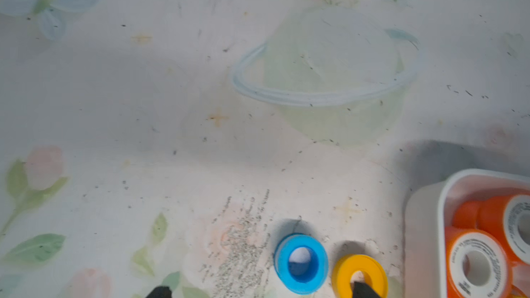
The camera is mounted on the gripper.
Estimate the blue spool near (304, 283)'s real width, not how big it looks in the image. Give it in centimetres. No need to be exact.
6 centimetres

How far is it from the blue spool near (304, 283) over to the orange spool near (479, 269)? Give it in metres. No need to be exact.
0.18 metres

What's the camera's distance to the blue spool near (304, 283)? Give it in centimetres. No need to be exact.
25 centimetres

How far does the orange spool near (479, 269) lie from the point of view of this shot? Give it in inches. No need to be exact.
10 inches

